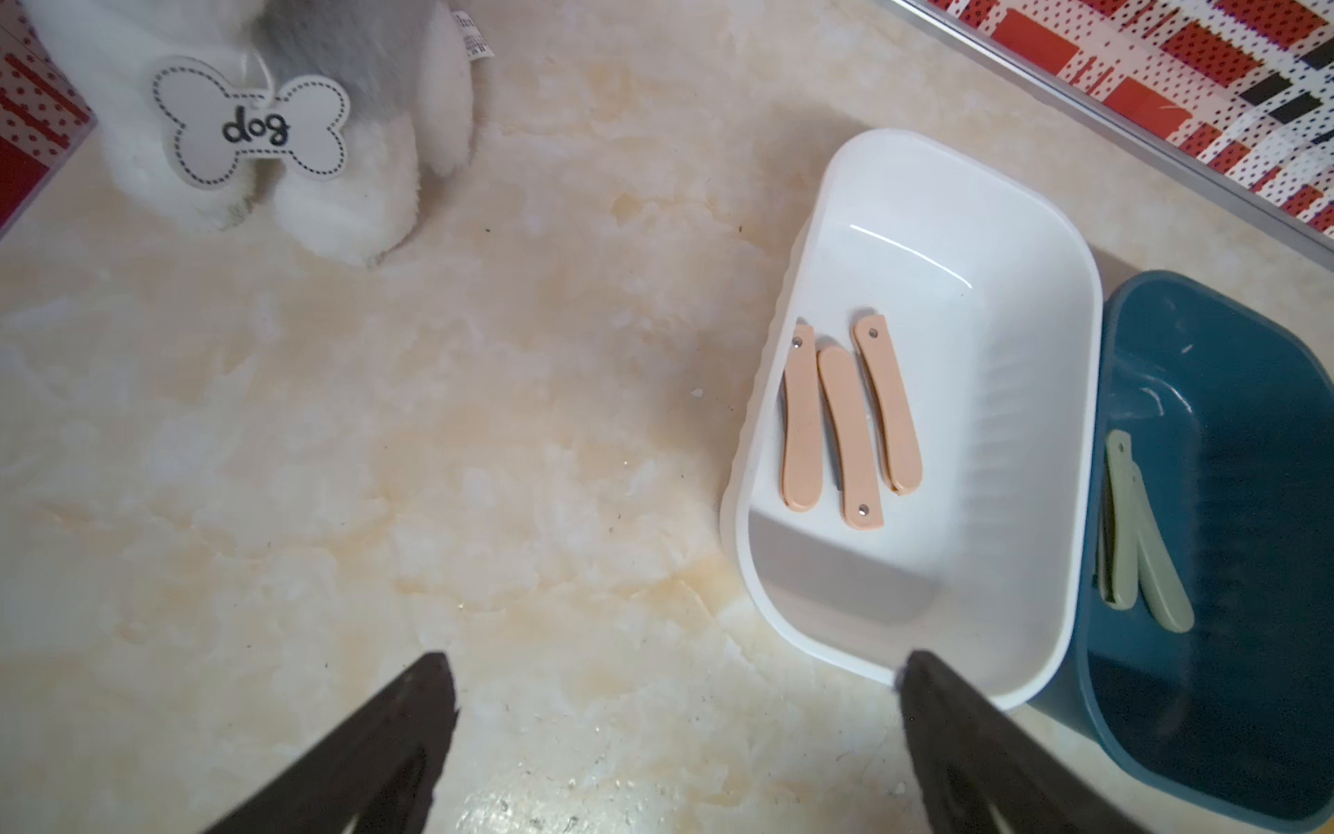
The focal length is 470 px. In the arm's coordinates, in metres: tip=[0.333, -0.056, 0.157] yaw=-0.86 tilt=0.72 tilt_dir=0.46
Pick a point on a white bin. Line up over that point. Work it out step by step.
White bin: pixel (1025, 433)
Going straight down, the gripper lands at: (611, 588)
Offset right in the image ≈ 0.221 m
Offset up in the image ≈ 0.075 m
Image right, in the arm's axes = (cos(yaw), sin(yaw)) = (cos(-0.86), sin(-0.86)) = (0.652, -0.758)
Image up, in the arm's axes = (-sin(yaw), cos(yaw)) = (0.758, 0.652)
Move = offset right · image right + offset up · image up = 0.221 · (0.652, -0.758) + 0.075 · (0.758, 0.652) = (0.201, -0.119) m
Target = tip + move = (0.333, -0.056) + (0.201, -0.119) = (0.534, -0.175) m
Distance to move = √(0.201² + (-0.119)²) = 0.234 m
Lined up before the move (within 0.02 m)? 0.234 ≥ 0.02, so no
